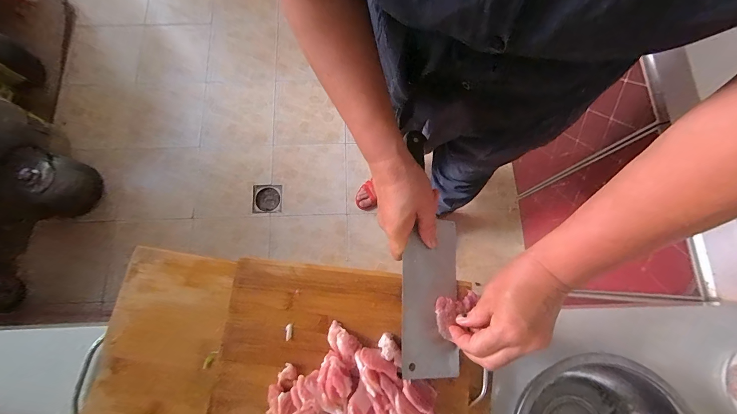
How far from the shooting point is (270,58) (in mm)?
1345

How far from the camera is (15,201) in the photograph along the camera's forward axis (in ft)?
2.765

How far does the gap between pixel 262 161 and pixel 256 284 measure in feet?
3.064

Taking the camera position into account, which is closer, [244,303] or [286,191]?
[244,303]

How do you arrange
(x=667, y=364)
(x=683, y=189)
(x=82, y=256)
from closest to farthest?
(x=683, y=189), (x=667, y=364), (x=82, y=256)

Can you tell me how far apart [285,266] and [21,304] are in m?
0.965

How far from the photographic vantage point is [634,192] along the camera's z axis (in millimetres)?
256

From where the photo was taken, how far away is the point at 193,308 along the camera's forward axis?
0.384 meters

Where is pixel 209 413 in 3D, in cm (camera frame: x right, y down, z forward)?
(-16.9, 22.0, 33.5)

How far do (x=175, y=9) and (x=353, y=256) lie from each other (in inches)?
49.98

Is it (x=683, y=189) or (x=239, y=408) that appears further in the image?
(x=239, y=408)

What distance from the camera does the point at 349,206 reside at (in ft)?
3.940

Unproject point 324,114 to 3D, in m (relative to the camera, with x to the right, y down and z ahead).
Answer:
(-0.177, -0.374, 1.269)

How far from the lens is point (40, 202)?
0.888 m

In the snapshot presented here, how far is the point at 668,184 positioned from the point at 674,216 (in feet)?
0.081

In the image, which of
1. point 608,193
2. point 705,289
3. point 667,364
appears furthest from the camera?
point 705,289

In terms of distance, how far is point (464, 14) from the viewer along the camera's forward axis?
0.736 feet

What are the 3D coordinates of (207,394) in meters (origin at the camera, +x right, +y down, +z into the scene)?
(-0.182, 0.212, 0.355)

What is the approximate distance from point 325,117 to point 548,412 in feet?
3.764

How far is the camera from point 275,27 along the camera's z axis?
135.8 centimetres

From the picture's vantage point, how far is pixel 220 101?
1.253 metres

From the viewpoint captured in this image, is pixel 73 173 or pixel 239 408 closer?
pixel 239 408

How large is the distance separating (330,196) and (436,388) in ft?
3.035
